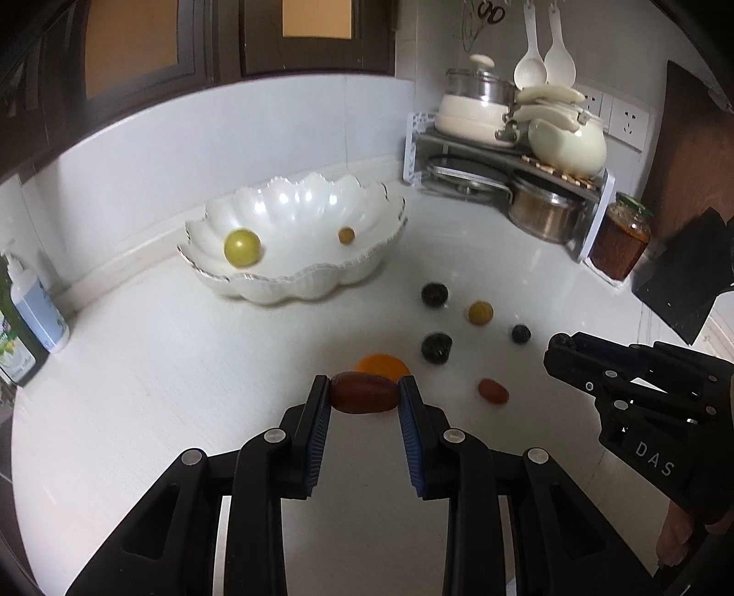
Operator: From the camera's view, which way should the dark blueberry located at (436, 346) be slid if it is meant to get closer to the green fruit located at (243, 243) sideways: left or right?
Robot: left
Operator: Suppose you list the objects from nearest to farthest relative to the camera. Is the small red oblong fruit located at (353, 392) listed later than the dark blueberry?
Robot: no
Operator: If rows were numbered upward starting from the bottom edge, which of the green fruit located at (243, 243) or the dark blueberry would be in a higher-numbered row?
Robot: the green fruit
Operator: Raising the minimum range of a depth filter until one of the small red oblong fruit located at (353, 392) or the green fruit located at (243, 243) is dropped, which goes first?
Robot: the small red oblong fruit
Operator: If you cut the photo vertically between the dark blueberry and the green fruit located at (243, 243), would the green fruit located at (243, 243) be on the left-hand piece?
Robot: yes
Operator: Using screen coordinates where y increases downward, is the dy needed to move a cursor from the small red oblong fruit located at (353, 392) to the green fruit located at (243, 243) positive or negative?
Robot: negative
